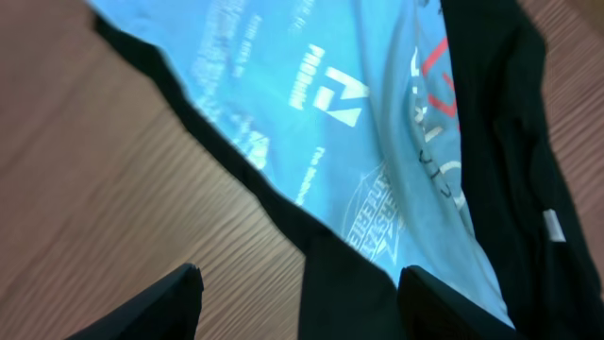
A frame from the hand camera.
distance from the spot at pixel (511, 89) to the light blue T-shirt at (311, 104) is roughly 16.8 centimetres
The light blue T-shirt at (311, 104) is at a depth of 27.4 centimetres.
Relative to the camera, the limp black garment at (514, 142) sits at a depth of 25.6 centimetres.
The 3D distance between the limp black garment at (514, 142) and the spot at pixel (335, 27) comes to 17.9 centimetres.
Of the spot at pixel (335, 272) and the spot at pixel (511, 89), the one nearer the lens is the spot at pixel (511, 89).
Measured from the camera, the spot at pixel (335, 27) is 25.8 centimetres away.
